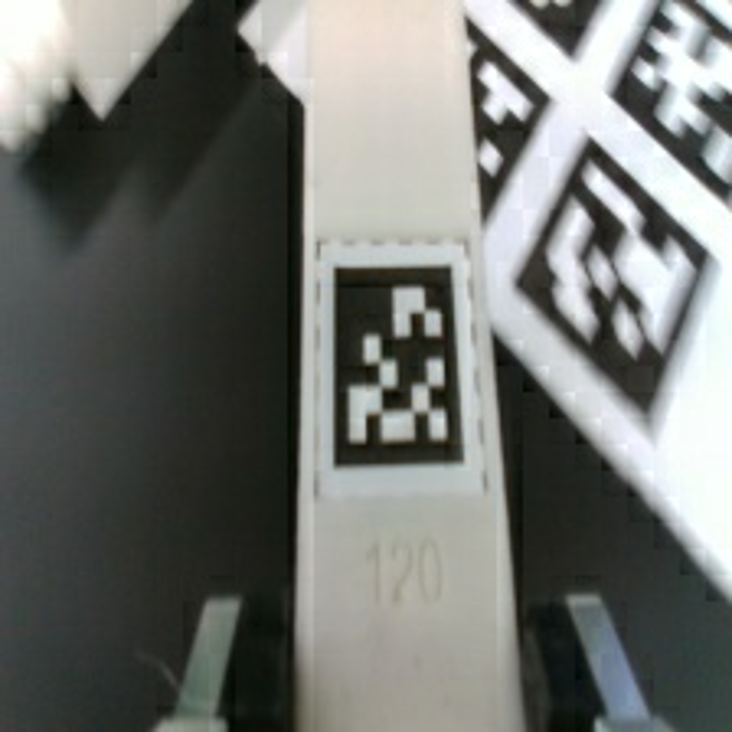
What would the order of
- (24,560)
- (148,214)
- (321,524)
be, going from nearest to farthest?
(321,524) < (24,560) < (148,214)

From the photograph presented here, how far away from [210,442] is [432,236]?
0.231 feet

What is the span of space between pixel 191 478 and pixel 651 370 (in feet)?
0.405

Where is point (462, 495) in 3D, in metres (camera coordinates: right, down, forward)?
(0.015, 0.012, 0.084)

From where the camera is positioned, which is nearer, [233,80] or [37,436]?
[37,436]

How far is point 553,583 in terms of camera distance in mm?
126

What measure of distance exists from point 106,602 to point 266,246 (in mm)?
66

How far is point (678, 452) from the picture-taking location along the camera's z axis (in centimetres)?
13.5

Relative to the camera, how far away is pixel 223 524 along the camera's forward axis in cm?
12.8

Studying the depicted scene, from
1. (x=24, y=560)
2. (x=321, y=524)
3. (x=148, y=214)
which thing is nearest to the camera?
(x=321, y=524)

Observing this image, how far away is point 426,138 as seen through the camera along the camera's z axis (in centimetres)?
10.0

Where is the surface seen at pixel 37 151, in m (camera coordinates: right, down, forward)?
(-0.101, -0.035, 0.157)

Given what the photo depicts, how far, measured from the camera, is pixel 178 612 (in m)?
0.123

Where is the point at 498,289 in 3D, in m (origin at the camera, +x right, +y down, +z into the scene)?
(0.036, -0.011, 0.147)

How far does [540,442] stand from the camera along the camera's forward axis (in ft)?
0.444

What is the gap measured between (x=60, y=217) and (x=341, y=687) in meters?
0.123

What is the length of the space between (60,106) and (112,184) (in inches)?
1.06

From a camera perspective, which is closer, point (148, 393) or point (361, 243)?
point (361, 243)

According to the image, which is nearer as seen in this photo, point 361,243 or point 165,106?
point 361,243

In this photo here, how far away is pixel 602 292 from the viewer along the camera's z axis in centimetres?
14.8

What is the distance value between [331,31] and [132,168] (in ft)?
0.264

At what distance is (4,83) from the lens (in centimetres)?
15.3

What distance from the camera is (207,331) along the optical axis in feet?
0.465
